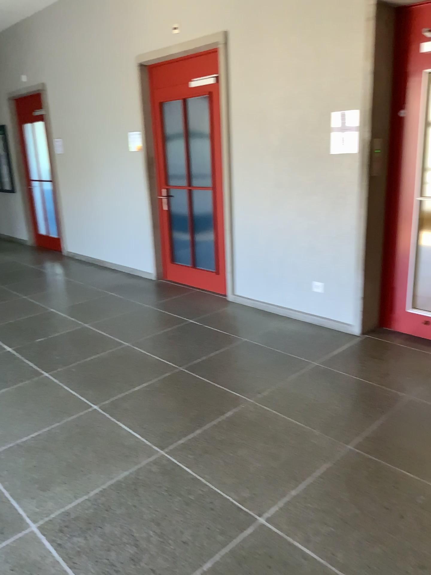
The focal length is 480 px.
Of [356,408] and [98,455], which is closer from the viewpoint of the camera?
[98,455]

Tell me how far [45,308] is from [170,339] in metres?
1.64

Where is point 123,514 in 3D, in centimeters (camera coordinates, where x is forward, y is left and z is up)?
(205, 39, -100)

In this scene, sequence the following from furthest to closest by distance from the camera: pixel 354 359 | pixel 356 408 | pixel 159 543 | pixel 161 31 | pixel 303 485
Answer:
pixel 161 31, pixel 354 359, pixel 356 408, pixel 303 485, pixel 159 543

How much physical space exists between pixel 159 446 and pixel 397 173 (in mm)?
2602

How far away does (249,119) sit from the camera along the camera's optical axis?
422cm

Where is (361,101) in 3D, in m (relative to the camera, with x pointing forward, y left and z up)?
(3.41, -1.05, 1.28)

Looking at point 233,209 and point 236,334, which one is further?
point 233,209

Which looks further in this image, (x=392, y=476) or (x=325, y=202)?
(x=325, y=202)

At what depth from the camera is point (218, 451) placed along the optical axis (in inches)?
96.6

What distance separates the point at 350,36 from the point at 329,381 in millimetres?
2411

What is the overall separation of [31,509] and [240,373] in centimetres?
159

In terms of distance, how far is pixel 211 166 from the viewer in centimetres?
477

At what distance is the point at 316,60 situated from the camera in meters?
3.62

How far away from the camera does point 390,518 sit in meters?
1.96

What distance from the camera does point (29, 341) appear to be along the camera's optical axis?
400cm

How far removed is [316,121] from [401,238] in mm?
1120

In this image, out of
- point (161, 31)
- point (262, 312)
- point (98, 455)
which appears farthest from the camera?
point (161, 31)

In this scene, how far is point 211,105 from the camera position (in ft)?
15.1

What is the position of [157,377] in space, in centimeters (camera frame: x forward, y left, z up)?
(329, 39, -66)

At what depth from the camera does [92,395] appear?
3.08m

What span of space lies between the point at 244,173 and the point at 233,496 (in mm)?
2997

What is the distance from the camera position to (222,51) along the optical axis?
4.27 metres
